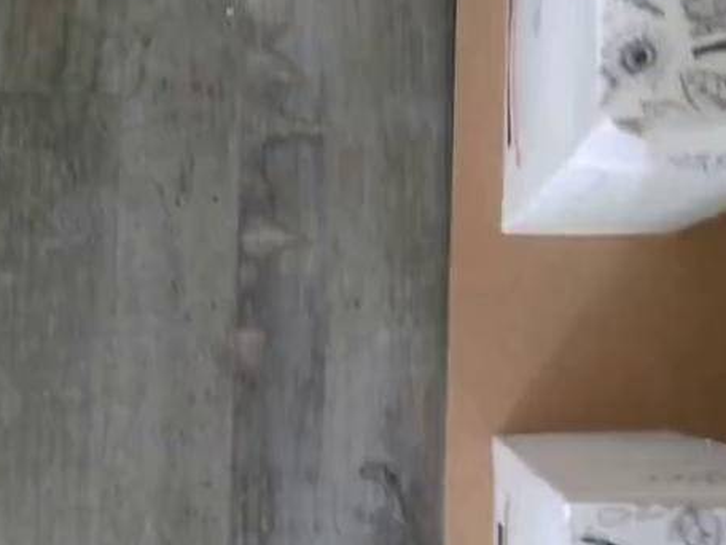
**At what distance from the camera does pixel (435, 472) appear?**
I'd say 427 mm.

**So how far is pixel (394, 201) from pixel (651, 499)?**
I get 276 mm.

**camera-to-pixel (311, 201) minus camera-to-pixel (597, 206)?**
Around 155 mm, I think.

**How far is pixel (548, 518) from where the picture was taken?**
Looks like 199 mm.

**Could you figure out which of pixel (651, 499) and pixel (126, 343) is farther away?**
The more distant is pixel (126, 343).

